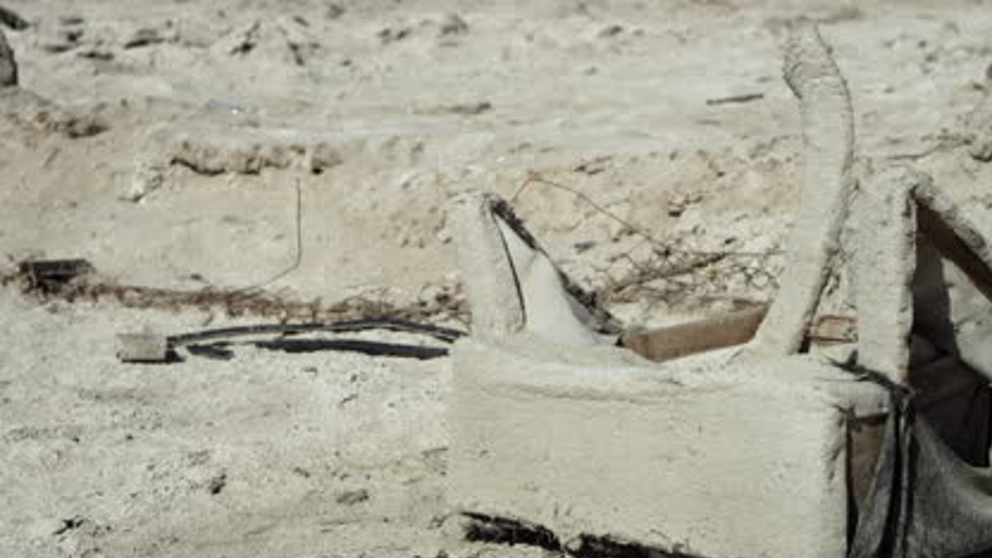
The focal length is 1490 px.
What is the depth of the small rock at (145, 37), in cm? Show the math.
Opposite edges: (123, 45), (163, 37)
True span ≈ 34.1 cm
Span in the image = √((163 - 123)² + (45 - 37)²) = 41 px
Depth = focal length × true span / span in the image = 1490 × 34.1 / 41 = 1239.2 cm
